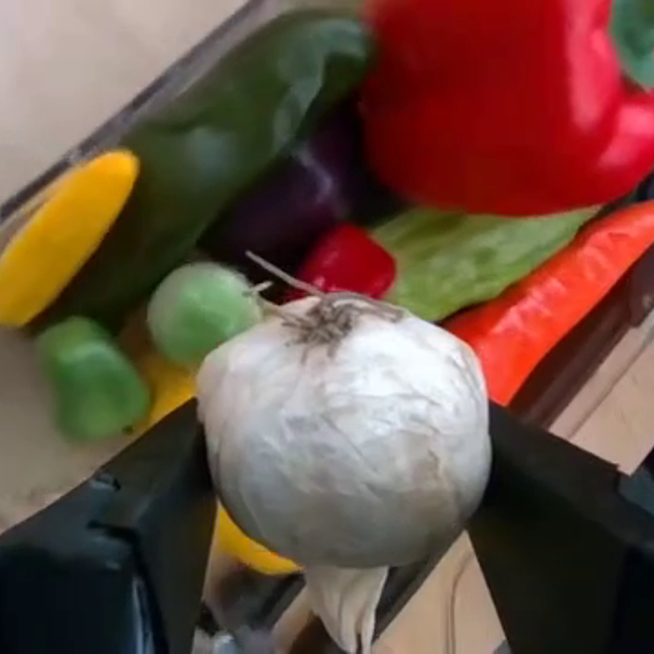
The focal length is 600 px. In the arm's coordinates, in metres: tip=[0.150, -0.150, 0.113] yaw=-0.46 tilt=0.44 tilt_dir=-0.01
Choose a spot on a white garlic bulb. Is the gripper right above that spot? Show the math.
White garlic bulb: at (342, 433)
Where the gripper would land: (334, 431)
Gap right in the image ~ -0.013 m
Gap up in the image ~ 0.011 m
Image right, in the arm's axes = (cos(yaw), sin(yaw)) = (cos(-0.46), sin(-0.46)) = (0.896, -0.444)
Image up, in the arm's axes = (-sin(yaw), cos(yaw)) = (0.444, 0.896)
Move = gap right * image right + gap up * image up = -0.013 * (0.896, -0.444) + 0.011 * (0.444, 0.896) = (-0.007, 0.016) m
Target = tip + move = (0.150, -0.150) + (-0.007, 0.016) = (0.143, -0.134) m
Distance to move = sqrt((-0.007)**2 + 0.016**2) = 0.017 m
Lined up (within 0.02 m)? 0.017 < 0.02, so yes
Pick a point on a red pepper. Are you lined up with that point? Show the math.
Red pepper: at (524, 91)
Where the gripper would land: (334, 431)
Gap right in the image ~ 0.048 m
Gap up in the image ~ 0.065 m
Image right, in the arm's axes = (cos(yaw), sin(yaw)) = (cos(-0.46), sin(-0.46)) = (0.896, -0.444)
Image up, in the arm's axes = (-sin(yaw), cos(yaw)) = (0.444, 0.896)
Move = gap right * image right + gap up * image up = 0.048 * (0.896, -0.444) + 0.065 * (0.444, 0.896) = (0.072, 0.037) m
Target = tip + move = (0.150, -0.150) + (0.072, 0.037) = (0.222, -0.113) m
Distance to move = sqrt(0.072**2 + 0.037**2) = 0.081 m
Lined up (within 0.02 m)? 0.081 >= 0.02, so no
